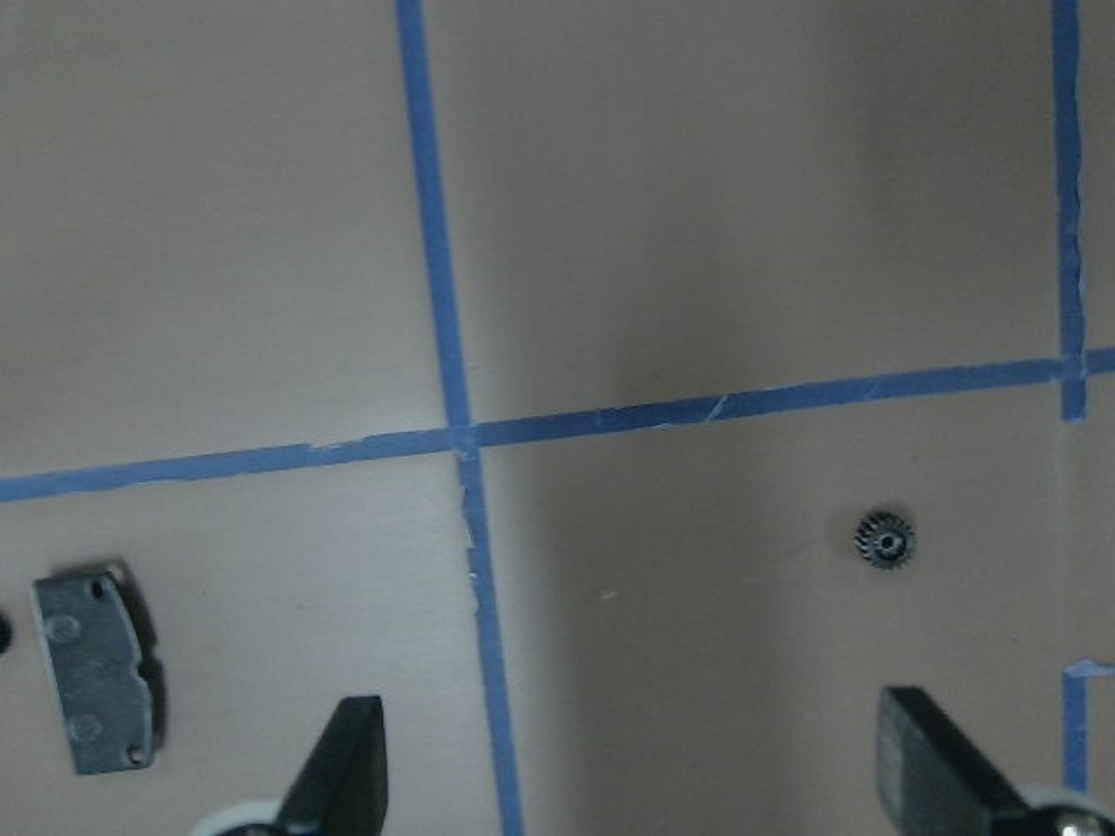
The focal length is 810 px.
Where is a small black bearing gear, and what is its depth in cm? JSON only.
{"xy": [884, 535], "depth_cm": 32.8}
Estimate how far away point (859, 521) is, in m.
0.33
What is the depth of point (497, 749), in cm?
35.1
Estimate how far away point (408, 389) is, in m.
0.33
